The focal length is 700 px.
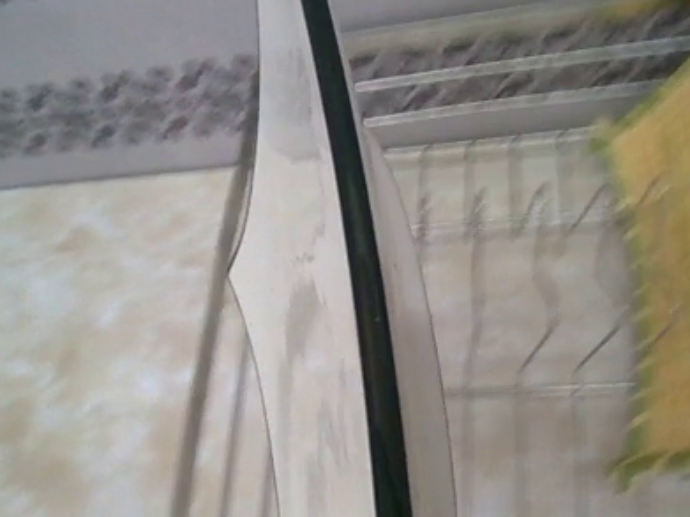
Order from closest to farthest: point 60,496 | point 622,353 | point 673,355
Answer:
point 673,355 → point 622,353 → point 60,496

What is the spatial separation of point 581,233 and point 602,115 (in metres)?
0.079

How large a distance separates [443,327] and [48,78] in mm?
308

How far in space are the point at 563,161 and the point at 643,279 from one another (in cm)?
12.4

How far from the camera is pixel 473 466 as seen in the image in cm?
38.8

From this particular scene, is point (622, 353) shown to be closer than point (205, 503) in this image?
Yes

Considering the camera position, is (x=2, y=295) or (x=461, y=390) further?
(x=2, y=295)

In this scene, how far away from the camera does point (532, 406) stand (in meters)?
0.392

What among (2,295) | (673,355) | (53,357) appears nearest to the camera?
(673,355)

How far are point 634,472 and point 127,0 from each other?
0.373 meters

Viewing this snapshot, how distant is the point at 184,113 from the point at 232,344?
16.4cm

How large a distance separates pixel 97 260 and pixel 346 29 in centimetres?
26.9

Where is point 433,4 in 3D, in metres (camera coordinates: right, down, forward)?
(0.049, -0.139, 0.391)

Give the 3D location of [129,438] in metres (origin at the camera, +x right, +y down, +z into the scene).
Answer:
(-0.143, 0.121, 0.470)

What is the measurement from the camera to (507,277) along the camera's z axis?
1.423 ft

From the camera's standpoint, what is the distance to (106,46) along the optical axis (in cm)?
45.3

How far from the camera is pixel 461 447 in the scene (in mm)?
394

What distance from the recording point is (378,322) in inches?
2.79

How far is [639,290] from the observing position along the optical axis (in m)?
0.361

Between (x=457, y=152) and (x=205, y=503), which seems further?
(x=457, y=152)

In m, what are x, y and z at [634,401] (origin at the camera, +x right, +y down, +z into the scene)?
(0.164, 0.081, 0.374)

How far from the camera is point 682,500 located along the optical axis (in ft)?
1.125

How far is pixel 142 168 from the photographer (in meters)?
0.569
